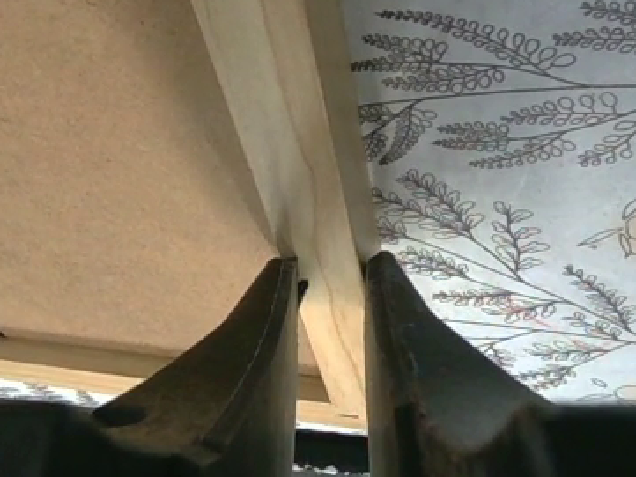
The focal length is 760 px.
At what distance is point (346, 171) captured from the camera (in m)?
0.130

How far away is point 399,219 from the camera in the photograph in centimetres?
15.0

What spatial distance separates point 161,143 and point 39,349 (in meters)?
0.112

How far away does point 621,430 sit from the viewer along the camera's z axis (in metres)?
0.033

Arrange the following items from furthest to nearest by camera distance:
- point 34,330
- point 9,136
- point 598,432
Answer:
point 34,330
point 9,136
point 598,432

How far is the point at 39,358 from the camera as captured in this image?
0.723 ft

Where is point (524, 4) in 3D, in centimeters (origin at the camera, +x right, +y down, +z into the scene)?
(2.9, -3.3, 10.3)

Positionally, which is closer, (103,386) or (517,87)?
(517,87)

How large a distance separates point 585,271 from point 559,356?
38mm

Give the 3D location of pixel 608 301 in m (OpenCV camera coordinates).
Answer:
(0.061, 0.013, 0.160)

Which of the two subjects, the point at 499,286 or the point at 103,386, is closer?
the point at 499,286

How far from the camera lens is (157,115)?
12.8 centimetres

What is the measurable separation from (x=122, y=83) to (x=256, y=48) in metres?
0.029

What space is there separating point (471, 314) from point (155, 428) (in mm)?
115

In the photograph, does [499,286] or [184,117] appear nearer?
[184,117]

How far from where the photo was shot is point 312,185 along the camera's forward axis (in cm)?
12.9

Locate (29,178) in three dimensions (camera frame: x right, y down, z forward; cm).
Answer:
(-5.8, -1.2, 15.3)

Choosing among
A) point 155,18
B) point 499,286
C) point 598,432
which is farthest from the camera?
point 499,286

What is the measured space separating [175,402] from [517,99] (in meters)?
0.071

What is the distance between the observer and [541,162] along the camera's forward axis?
12.9 cm

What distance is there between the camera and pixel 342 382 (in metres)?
0.186

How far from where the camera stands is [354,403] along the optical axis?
19.4cm

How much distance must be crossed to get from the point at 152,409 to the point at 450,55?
0.223 ft
